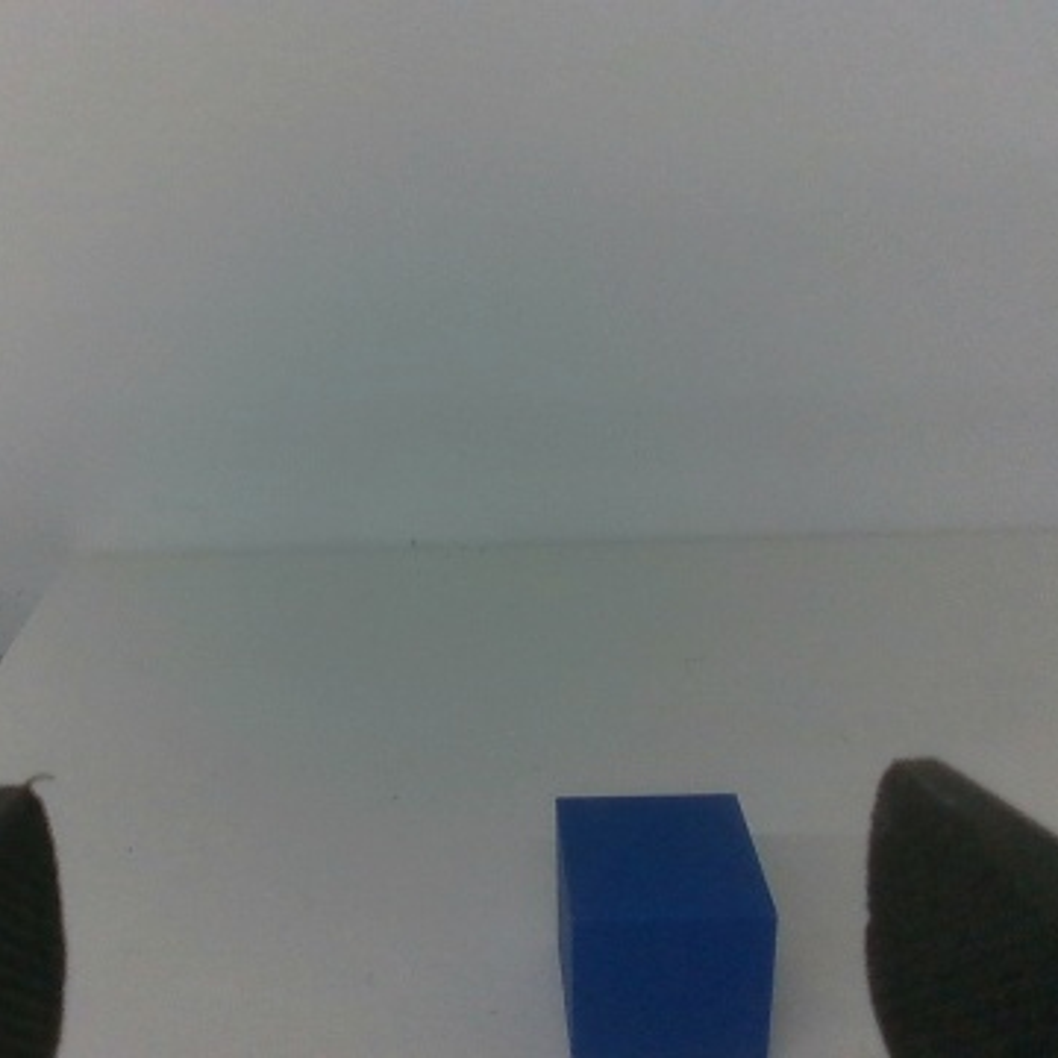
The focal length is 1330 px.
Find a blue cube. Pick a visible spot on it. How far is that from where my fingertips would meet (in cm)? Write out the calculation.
Where the fingertips would meet: at (463, 876), depth ≈ 11.9 cm
Blue cube: at (665, 900), depth ≈ 32.1 cm
Ahead = object depth - fingertip depth = 32.1 - 11.9 = 20.2 cm
Right of the fingertips ≈ 5.5 cm
Down from the fingertips ≈ 5.8 cm
Straight-line distance = sqrt(ahead^2 + right^2 + down^2) = sqrt(20.2^2 + 5.5^2 + 5.8^2) = 21.7 cm
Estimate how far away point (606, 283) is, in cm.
59.2
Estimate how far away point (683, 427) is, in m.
0.618
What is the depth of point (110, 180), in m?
0.583
